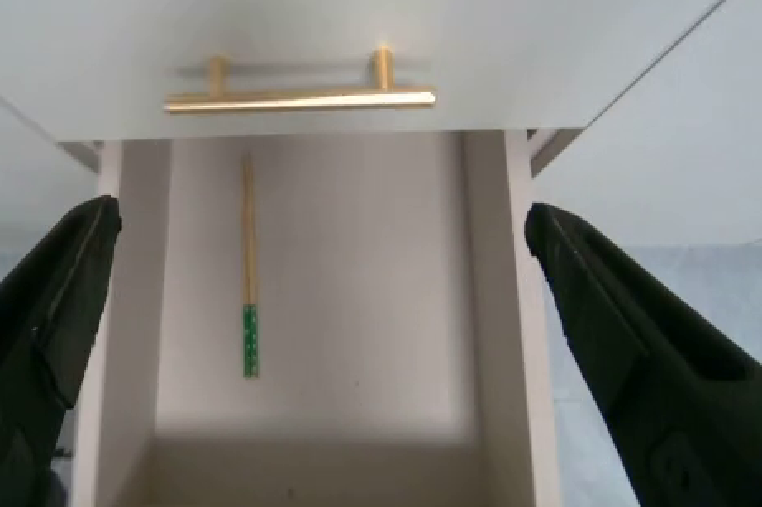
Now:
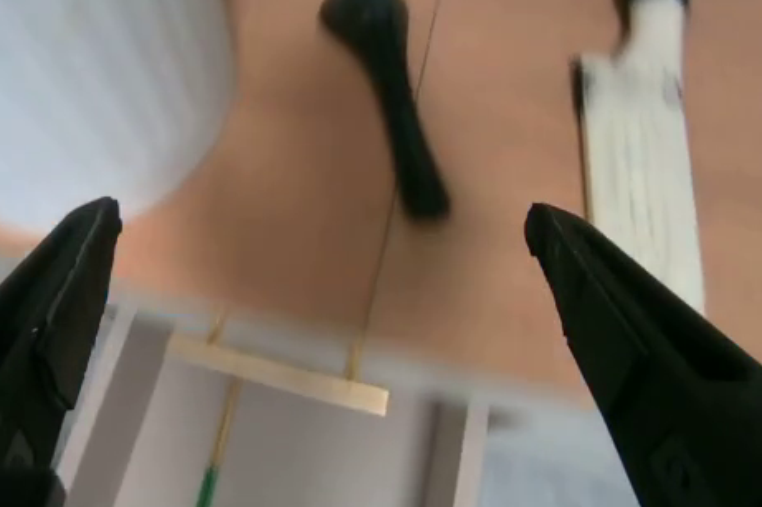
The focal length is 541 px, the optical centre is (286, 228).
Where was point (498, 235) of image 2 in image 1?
out of view
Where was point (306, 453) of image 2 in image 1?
[341, 268]
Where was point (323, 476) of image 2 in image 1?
[364, 285]
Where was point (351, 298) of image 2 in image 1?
out of view
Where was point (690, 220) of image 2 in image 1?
out of view
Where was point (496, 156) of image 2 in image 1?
out of view
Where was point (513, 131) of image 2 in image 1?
out of view
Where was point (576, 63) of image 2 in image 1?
out of view
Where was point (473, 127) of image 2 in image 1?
out of view
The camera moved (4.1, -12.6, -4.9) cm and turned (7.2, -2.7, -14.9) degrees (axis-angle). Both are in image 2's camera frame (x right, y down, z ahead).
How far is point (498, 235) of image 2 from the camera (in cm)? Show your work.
In image 1: out of view, so can't triangulate
Depth by eye ≈ 28.1 cm
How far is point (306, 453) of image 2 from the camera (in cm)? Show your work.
In image 1: (341, 268)
Lens distortion: small
With the camera's turn undone = (341, 268) rotated by (-7.2, 2.7, 14.9) degrees = (347, 354)
Shift in y = 354 - 453 = -99 px
Pixels from centre = 354 - 228 = 126 px
Depth = (focal length × move down - pixels from centre × move ahead) / shift = (541 × (-12.6) - 126 × (-4.9)) / (-99) = (-6816.6 - (-617.4)) / (-99) = -6199.2 / (-99) = 62.6 cm
